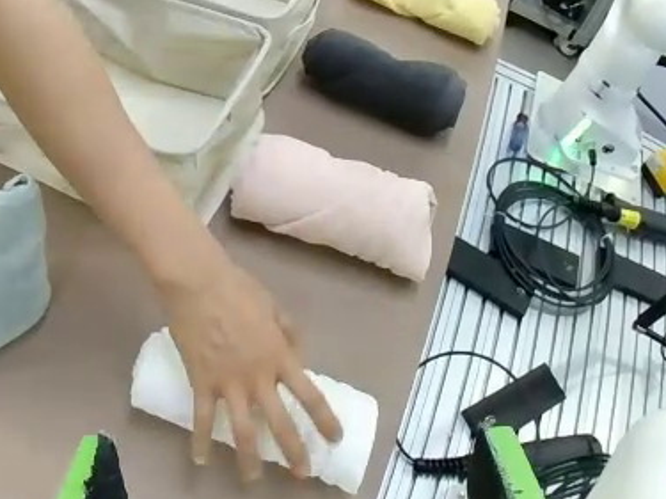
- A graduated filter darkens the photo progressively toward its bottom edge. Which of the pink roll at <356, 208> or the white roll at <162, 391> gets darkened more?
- the white roll
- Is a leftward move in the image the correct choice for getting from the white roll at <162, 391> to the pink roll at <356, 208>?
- no
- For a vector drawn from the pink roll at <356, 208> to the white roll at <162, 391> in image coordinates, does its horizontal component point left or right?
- left
